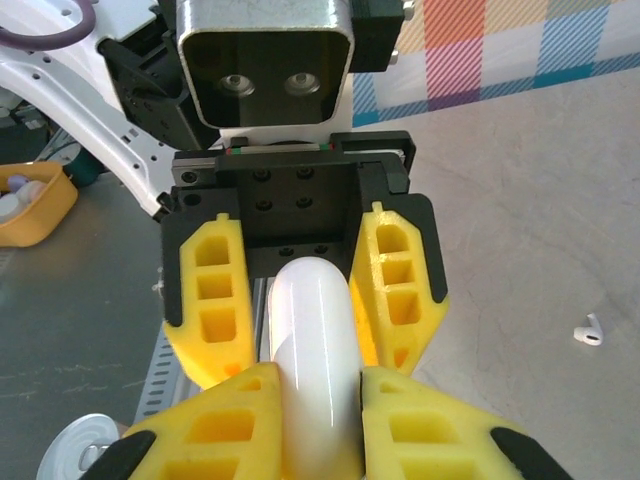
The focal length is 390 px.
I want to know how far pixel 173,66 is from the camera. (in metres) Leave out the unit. 0.23
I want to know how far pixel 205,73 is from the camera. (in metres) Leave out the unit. 0.10
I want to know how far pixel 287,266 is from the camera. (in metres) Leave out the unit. 0.10
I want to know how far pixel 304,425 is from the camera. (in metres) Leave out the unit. 0.08
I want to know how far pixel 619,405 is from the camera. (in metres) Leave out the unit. 0.31
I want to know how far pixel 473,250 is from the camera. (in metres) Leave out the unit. 0.44
